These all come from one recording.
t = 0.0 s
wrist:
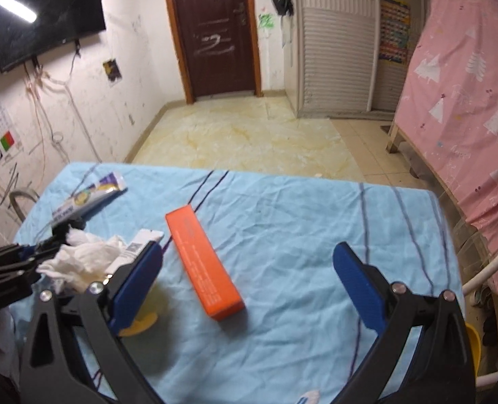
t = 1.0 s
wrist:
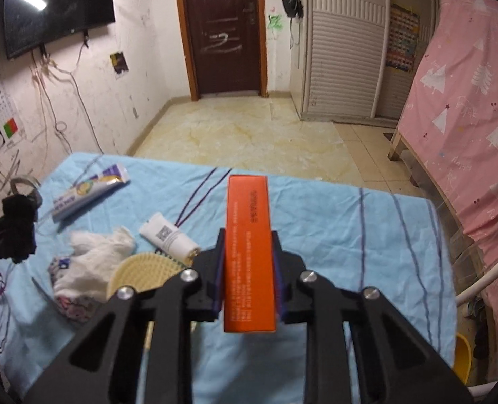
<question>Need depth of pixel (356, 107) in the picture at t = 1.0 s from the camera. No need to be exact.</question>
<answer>approximately 1.6 metres</answer>
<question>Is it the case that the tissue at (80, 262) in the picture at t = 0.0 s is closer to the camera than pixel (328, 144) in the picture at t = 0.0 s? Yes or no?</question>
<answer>yes</answer>
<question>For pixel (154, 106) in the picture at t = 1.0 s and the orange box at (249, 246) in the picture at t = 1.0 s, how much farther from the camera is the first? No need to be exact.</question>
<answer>approximately 1.8 metres</answer>
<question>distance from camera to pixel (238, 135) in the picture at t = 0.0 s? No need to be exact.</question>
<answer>approximately 1.7 metres</answer>
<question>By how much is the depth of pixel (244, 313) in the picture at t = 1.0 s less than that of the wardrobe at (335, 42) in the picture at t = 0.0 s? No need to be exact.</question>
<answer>1.1 metres</answer>
